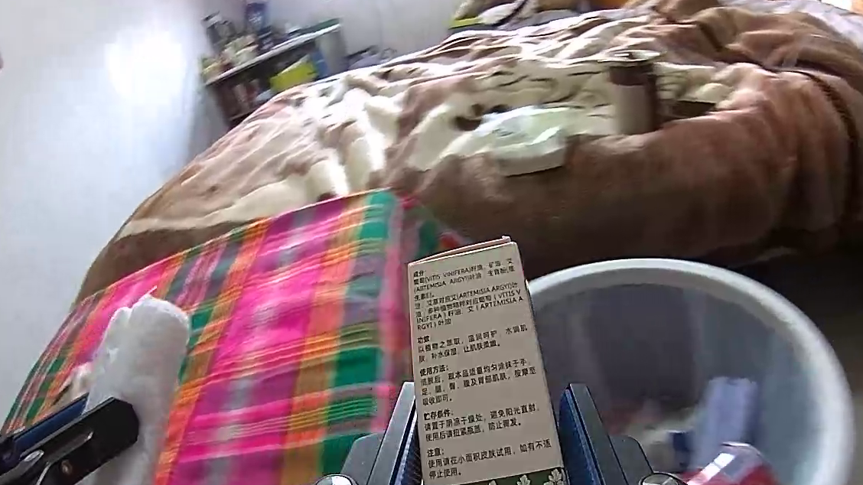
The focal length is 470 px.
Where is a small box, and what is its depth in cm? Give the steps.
Pixel: (485, 385)
Edges: (417, 402), (544, 376)
Apparent size = √((544 − 417)² + (402 − 376)²) = 130 px
Physical size ≈ 2.9 cm
Depth = focal length × physical size ÷ apparent size = 470 × 2.9 ÷ 130 = 10.5 cm
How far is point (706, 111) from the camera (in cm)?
68.5
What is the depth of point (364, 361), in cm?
31.1
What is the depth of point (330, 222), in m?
0.494
